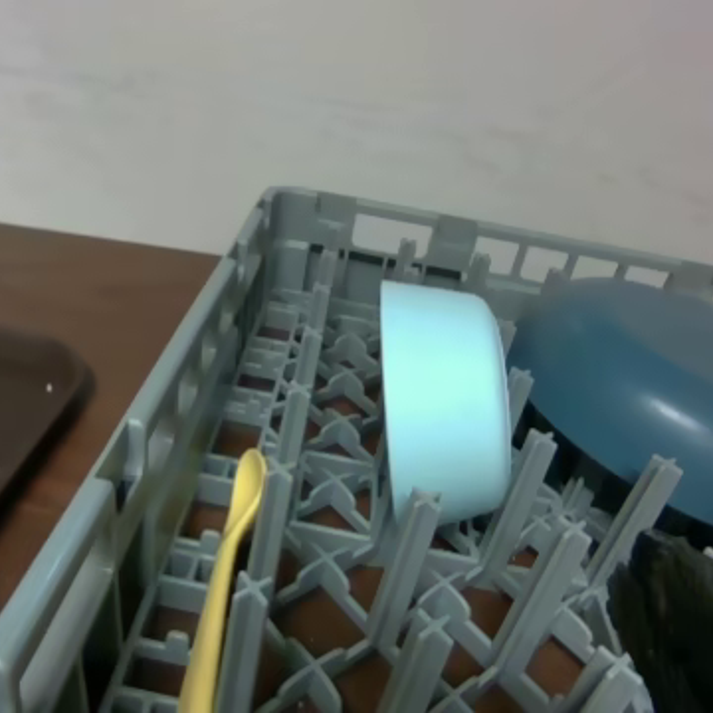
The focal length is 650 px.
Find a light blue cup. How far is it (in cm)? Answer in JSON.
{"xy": [448, 426], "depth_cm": 25.0}
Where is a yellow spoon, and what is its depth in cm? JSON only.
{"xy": [203, 676], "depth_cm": 22.5}
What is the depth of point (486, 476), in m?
0.26
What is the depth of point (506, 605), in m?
0.31
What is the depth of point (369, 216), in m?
0.51
